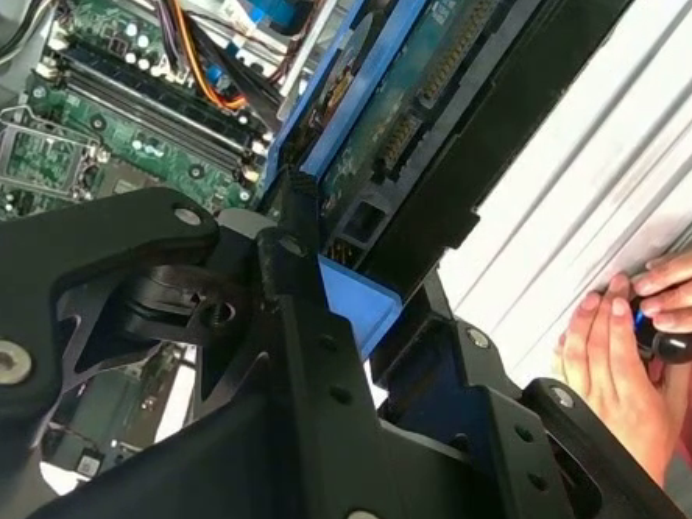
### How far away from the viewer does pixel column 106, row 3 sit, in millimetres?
About 391 millimetres

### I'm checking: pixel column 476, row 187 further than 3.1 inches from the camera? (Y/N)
Y

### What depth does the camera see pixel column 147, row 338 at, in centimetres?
About 11 centimetres

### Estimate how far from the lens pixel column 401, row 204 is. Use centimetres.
About 12 centimetres

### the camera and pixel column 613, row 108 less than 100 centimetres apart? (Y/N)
Y

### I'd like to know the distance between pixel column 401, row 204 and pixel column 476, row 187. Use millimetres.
About 15 millimetres

